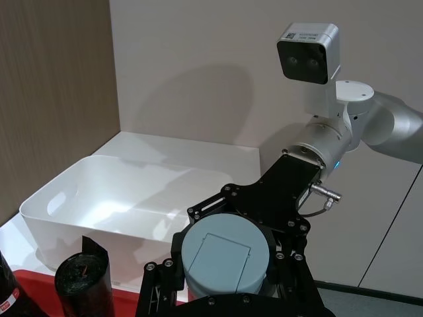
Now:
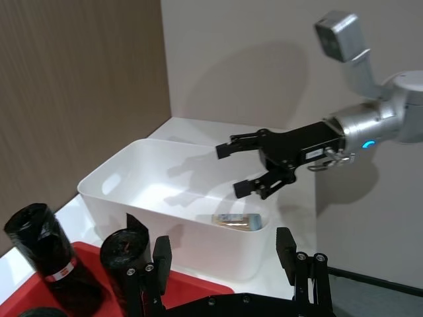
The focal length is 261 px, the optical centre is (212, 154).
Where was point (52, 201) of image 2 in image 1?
out of view
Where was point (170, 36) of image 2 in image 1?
[120, 50]
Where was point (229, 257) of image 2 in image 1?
hidden
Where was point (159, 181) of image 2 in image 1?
[110, 199]
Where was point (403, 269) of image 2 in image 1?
[336, 269]
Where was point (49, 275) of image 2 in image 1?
out of view
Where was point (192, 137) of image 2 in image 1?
[143, 152]
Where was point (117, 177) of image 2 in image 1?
[62, 196]
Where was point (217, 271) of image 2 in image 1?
hidden
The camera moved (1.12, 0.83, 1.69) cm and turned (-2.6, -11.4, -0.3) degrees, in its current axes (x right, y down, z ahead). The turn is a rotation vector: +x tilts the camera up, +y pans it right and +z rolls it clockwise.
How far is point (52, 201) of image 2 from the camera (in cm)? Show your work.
Same point in image 1: out of view, so can't triangulate
Estimated depth: about 50.9 cm
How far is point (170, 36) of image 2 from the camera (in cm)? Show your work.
Same point in image 1: (120, 50)
Lens distortion: small
Without the rotation = (120, 50) rotated by (2.6, 11.4, 0.3) degrees = (175, 41)
Disparity in x = 175 - 170 = 5 px, too small to triangulate
Estimated depth: about 82.9 cm
